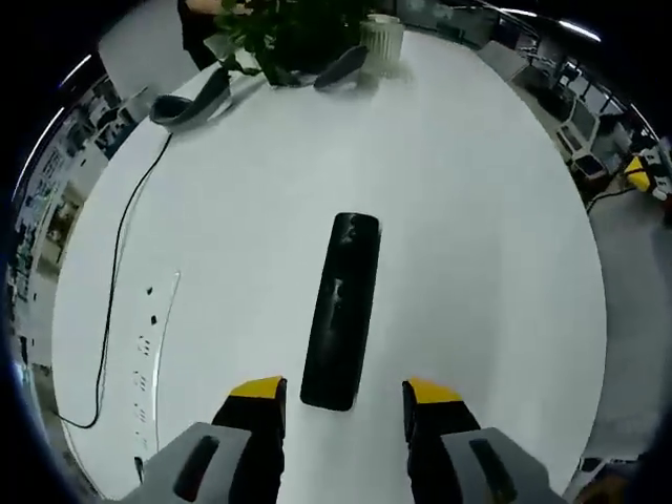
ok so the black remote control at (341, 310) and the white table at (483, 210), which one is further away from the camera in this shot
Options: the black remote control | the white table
the white table
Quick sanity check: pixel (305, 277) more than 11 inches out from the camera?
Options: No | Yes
No
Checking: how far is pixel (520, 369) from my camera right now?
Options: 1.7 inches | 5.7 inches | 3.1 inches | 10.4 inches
5.7 inches
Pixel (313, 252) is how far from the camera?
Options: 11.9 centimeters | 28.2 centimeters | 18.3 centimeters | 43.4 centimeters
18.3 centimeters
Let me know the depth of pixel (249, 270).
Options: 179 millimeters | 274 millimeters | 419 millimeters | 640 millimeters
179 millimeters
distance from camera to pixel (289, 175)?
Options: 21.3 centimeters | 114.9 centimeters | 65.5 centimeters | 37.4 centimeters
21.3 centimeters
